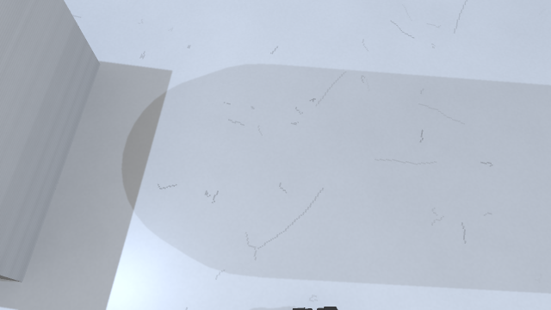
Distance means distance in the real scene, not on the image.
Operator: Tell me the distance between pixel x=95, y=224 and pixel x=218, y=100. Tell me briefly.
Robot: About 4.6 centimeters, straight-line.
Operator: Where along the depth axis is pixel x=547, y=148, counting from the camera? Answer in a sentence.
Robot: It's roughly 12.3 centimeters from the lens.
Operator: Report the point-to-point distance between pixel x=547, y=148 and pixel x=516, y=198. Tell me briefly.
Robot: ~1.8 centimeters
